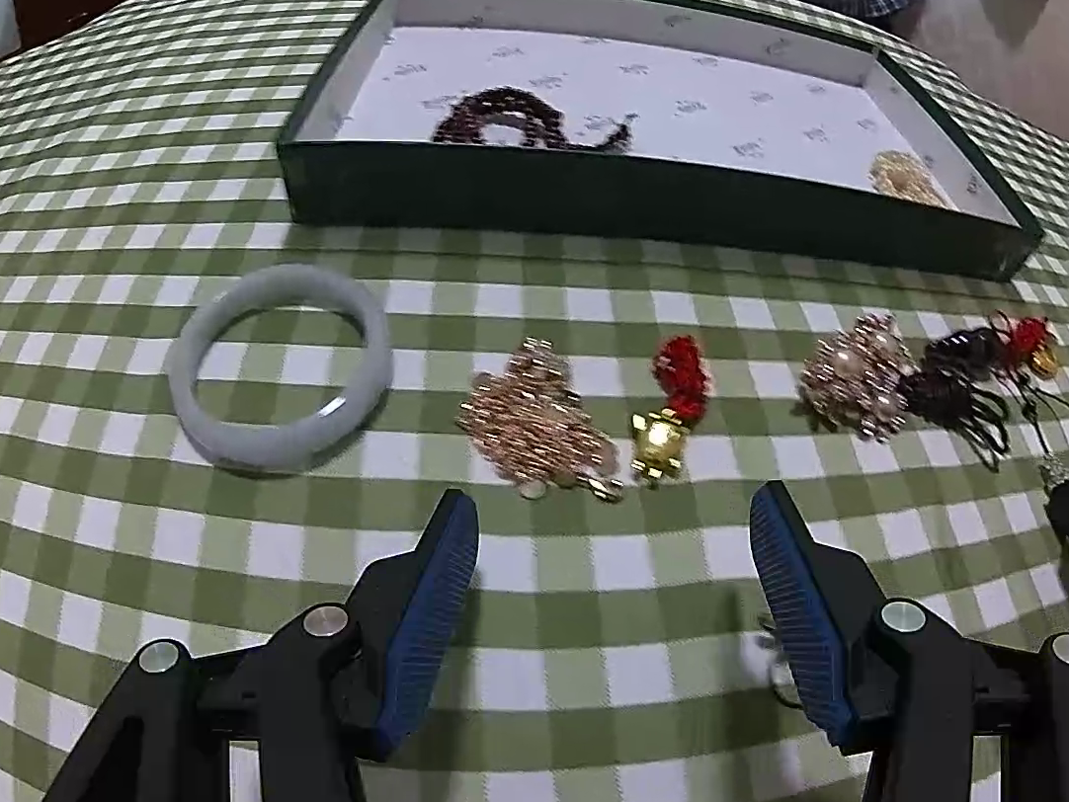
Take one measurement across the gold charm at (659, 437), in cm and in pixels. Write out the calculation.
Physical size ≈ 2.0 cm
Edges: (658, 484), (661, 411)
Size in pixels = √((661 − 658)² + (484 − 411)²) = 73 px
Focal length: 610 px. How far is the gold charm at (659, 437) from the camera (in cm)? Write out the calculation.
Depth = focal length × physical size ÷ size in pixels = 610 × 2.0 ÷ 73 = 16.7 cm
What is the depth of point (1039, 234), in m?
0.235
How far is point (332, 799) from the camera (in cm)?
4.6
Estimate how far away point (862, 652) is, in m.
0.071
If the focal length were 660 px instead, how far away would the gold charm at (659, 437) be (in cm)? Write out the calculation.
Depth = focal length × physical size ÷ size in pixels = 660 × 2.0 ÷ 73 = 18.1 cm
